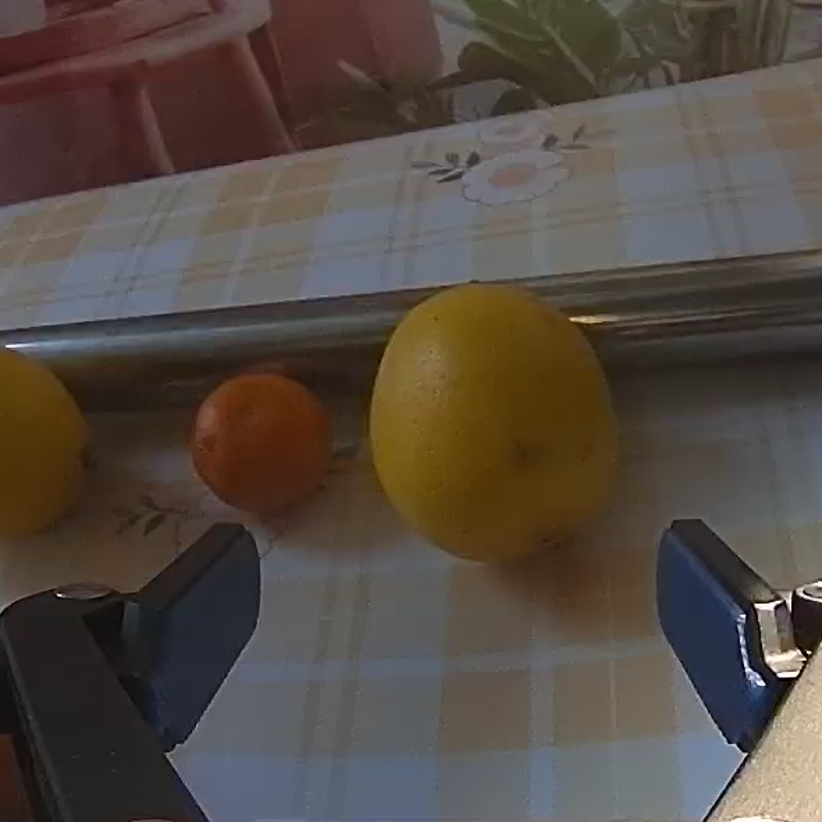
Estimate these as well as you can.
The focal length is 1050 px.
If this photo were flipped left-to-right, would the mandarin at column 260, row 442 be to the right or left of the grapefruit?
right

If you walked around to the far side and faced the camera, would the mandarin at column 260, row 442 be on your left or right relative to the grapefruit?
right

